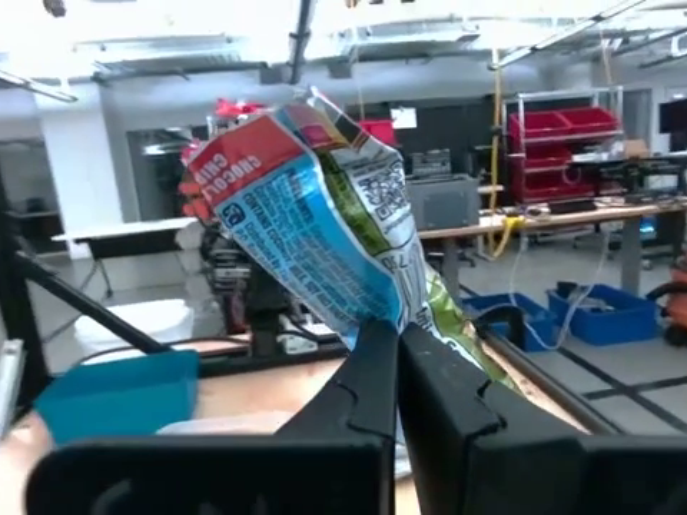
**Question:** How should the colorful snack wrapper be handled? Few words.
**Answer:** Grip gently, avoid tearing it

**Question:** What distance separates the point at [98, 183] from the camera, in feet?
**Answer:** 15.9

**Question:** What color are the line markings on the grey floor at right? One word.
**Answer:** Black

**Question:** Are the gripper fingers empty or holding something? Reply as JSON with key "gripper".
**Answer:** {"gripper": "holding"}

